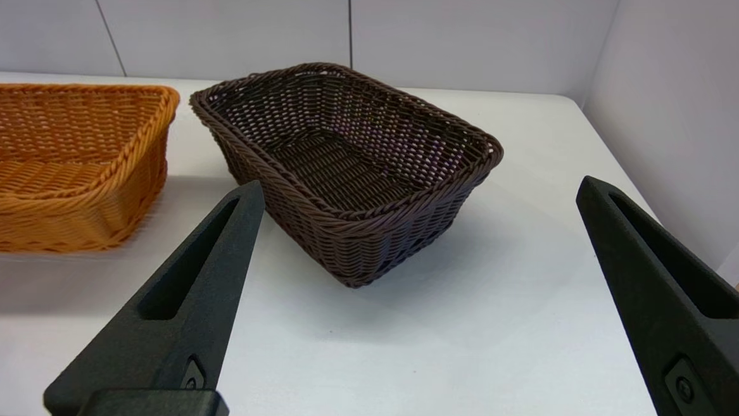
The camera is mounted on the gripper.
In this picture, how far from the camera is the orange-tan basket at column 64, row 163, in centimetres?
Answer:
53.2 centimetres
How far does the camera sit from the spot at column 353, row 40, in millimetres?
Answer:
703 millimetres
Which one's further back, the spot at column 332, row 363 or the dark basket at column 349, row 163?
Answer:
the dark basket at column 349, row 163
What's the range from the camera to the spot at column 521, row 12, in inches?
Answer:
25.4 inches
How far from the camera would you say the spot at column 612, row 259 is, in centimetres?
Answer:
10.3 centimetres
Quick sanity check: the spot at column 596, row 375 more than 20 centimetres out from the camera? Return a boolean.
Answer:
true
